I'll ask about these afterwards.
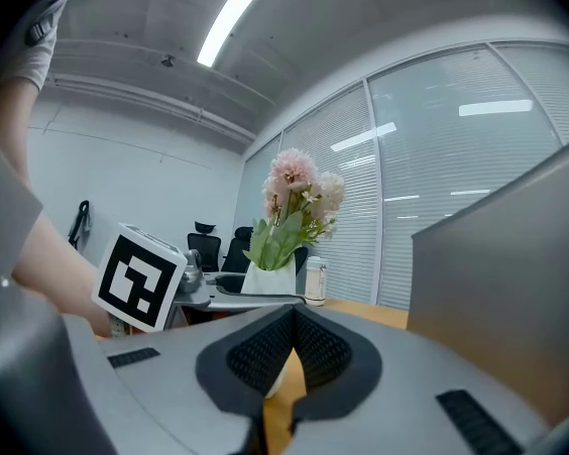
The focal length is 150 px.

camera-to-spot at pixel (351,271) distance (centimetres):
78.4
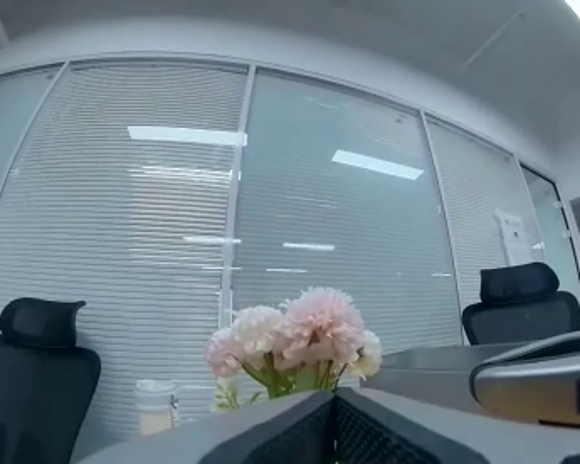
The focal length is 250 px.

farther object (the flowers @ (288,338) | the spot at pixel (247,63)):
spot at pixel (247,63)
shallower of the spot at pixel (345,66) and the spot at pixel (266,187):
spot at pixel (266,187)
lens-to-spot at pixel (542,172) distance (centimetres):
174.6
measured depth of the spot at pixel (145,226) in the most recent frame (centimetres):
88.2
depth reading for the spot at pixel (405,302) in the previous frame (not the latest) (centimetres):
53.1
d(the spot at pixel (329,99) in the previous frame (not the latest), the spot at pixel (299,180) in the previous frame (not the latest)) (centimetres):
154.8
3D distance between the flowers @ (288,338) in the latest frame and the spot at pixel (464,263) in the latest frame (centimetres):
133.1
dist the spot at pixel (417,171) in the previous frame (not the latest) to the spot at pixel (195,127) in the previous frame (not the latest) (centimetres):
315.9
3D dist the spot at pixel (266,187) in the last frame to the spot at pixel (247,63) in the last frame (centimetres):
77.2
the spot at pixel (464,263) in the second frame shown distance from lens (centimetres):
113.3
